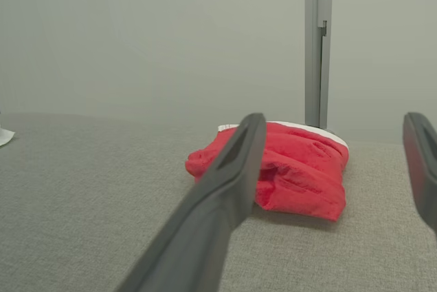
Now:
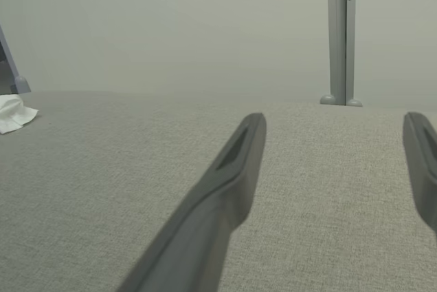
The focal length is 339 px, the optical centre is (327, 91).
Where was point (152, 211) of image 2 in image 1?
[129, 232]
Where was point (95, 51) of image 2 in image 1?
[70, 74]
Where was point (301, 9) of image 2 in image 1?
[279, 42]
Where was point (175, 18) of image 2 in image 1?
[155, 45]
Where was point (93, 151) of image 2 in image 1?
[70, 175]
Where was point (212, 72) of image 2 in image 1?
[189, 99]
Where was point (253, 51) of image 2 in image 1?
[230, 80]
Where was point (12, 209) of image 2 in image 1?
out of view
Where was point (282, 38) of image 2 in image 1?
[259, 69]
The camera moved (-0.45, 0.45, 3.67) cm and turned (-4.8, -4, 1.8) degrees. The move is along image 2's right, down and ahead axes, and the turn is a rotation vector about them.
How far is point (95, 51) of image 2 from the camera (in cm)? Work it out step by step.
In image 1: (70, 74)
Lens distortion: small
Without the rotation = (70, 74) rotated by (4.8, 4, -1.8) degrees = (103, 54)
Parallax in x = 103 - 95 = 8 px, too small to triangulate
Depth by eye: about 92.6 cm
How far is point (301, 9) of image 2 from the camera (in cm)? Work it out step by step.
In image 1: (279, 42)
Lens distortion: small
Without the rotation = (279, 42) rotated by (4.8, 4, -1.8) degrees = (300, 14)
Parallax in y = 14 - 9 = 5 px, too small to triangulate
Depth by eye: about 76.5 cm
